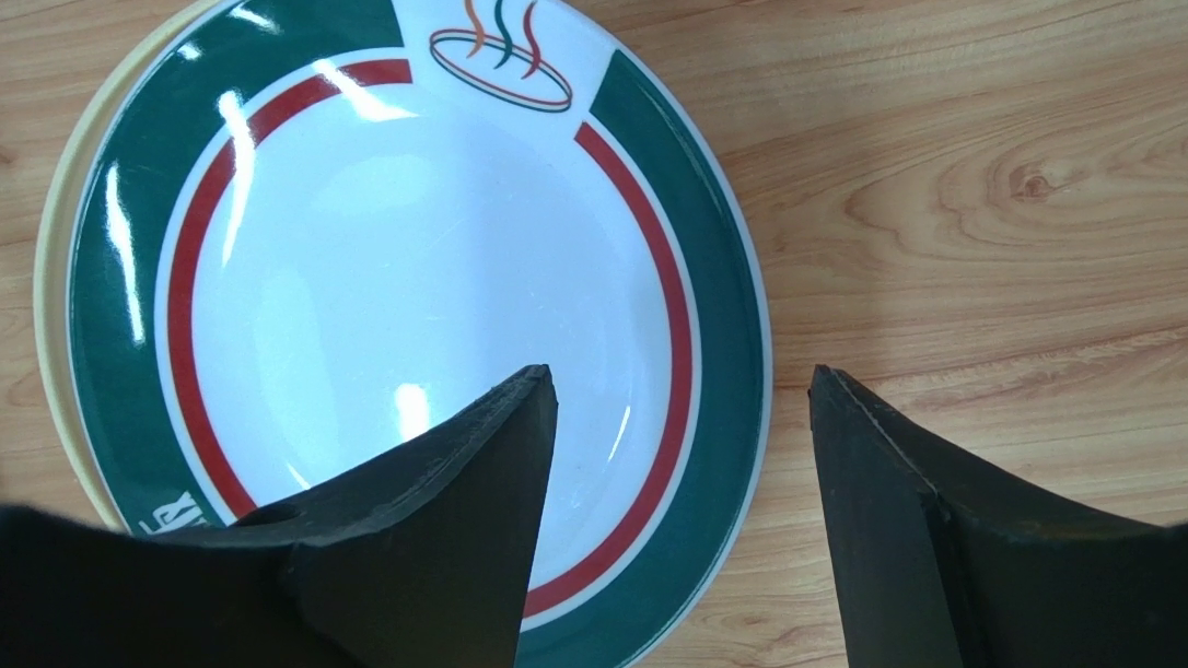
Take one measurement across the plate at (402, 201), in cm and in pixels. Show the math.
Real span ≈ 19.6 cm
Opposite edges: (93, 159), (764, 442)
Apparent span = √((764 − 93)² + (442 − 159)²) = 728 px
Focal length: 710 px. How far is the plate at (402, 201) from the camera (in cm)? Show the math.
Depth = focal length × real span ÷ apparent span = 710 × 19.6 ÷ 728 = 19.1 cm
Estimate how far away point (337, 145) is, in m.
0.196
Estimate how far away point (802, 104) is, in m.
0.193
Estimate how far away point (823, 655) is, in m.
0.213
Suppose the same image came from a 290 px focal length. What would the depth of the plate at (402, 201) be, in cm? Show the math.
Depth = focal length × real span ÷ apparent span = 290 × 19.6 ÷ 728 = 7.8 cm
